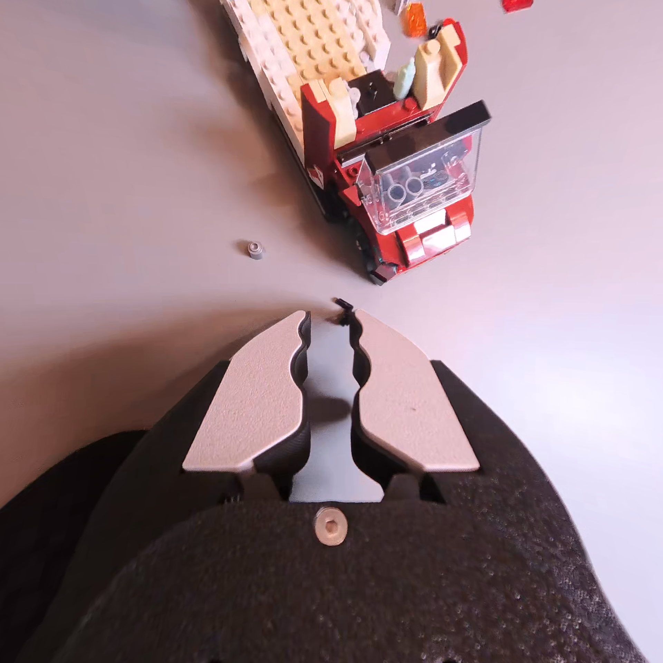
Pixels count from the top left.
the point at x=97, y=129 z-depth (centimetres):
14.8
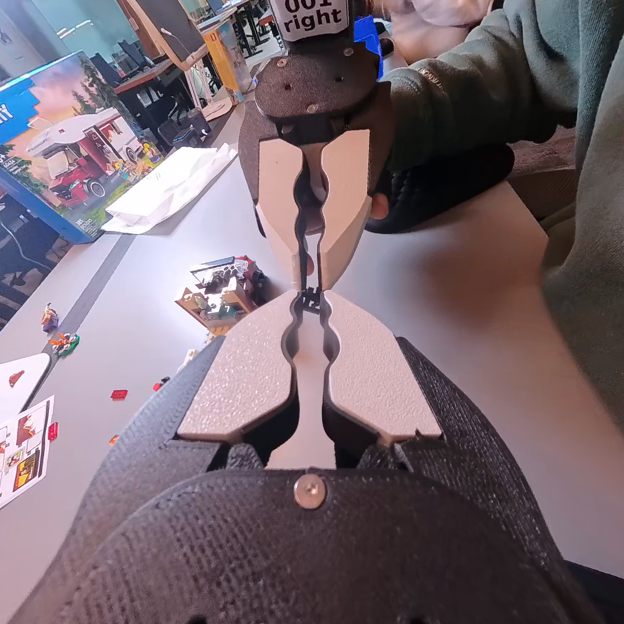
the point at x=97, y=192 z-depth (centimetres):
52.3
